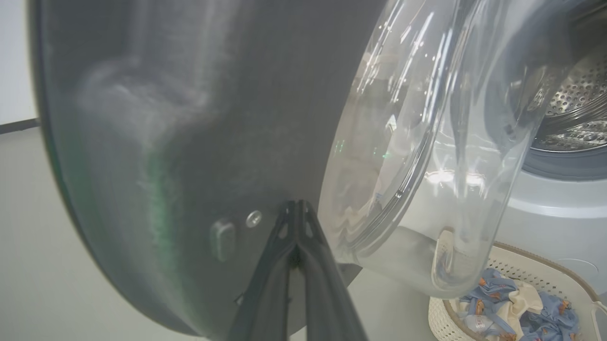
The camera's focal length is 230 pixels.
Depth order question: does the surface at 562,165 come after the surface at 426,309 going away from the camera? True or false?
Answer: false
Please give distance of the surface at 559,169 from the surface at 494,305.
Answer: It comes to 0.289 m.
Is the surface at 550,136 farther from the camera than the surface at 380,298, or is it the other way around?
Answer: The surface at 380,298 is further.
